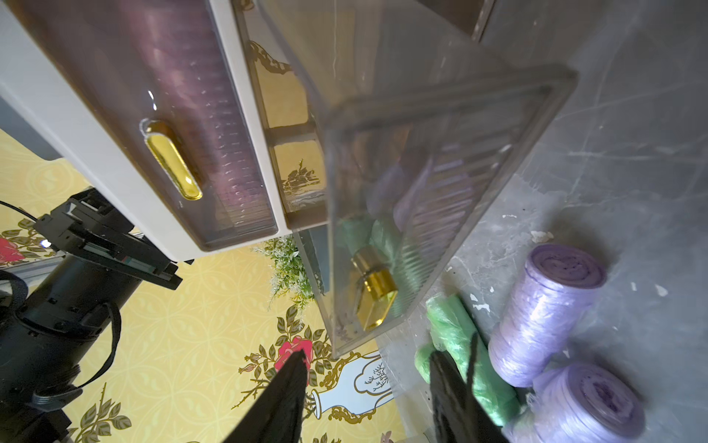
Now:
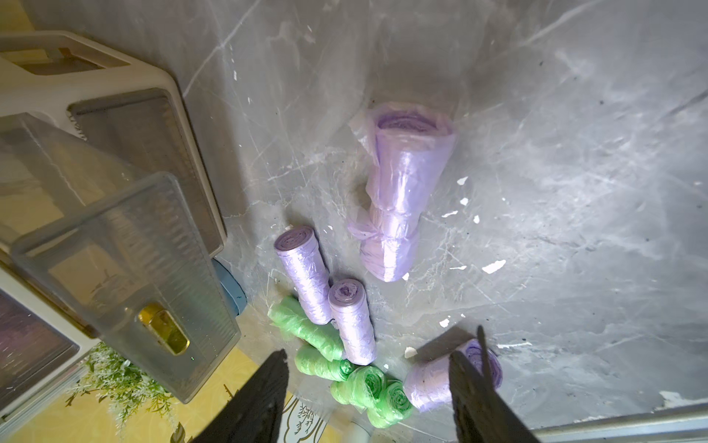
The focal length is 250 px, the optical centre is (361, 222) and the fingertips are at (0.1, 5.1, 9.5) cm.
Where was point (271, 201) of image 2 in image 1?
[542, 185]
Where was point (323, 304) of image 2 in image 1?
[535, 370]
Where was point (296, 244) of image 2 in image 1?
[574, 281]
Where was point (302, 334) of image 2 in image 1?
[456, 354]
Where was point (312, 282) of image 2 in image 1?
[548, 337]
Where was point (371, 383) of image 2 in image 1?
out of view
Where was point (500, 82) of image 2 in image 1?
out of view
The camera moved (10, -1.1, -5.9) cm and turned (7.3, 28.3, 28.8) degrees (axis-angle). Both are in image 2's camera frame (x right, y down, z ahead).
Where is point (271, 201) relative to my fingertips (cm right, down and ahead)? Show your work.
In image 1: (542, 185)
Lens distortion: small
Without the rotation = (542, 185) rotated by (-7.3, -28.3, -28.8) degrees = (373, 180)
Disparity in x = 373 − 271 = 102 px
Pixels from centre = 373 − 361 = 12 px
Depth = (focal length × move right − pixels from centre × move ahead) / disparity = (250 × 10 − 12 × (-5.9)) / 102 = (2500 − (-70.8)) / 102 = 2570.8 / 102 = 25.2 cm
Right of the camera = (x − centre x) × depth / focal length = (271 − 361) × 25.2 / 250 = -9.1 cm
Down from the camera = (y − centre y) × depth / focal length = (201 − 222) × 25.2 / 250 = -2.1 cm
From the fingertips = (right, down, depth) − fingertips = (-9.1, -2.1, 25.2) − (0.1, 5.1, 9.5) = (-9.2, -7.2, 15.7) cm
Would the fingertips close on that exact spot? no
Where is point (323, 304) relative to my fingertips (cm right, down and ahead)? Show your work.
In image 1: (535, 370)
Lens distortion: small
Without the rotation = (535, 370) rotated by (-7.3, -28.3, -28.8) degrees = (443, 315)
Disparity in x = 443 − 323 = 120 px
Pixels from centre = 443 − 361 = 82 px
Depth = (focal length × move right − pixels from centre × move ahead) / disparity = (250 × 10 − 82 × (-5.9)) / 120 = (2500 − (-483.8)) / 120 = 2983.8 / 120 = 24.9 cm
Right of the camera ≈ -3.8 cm
Down from the camera ≈ 7.6 cm
From the fingertips = (right, down, depth) − fingertips = (-3.8, 7.6, 24.9) − (0.1, 5.1, 9.5) = (-3.9, 2.5, 15.4) cm
Would the fingertips close on that exact spot? no
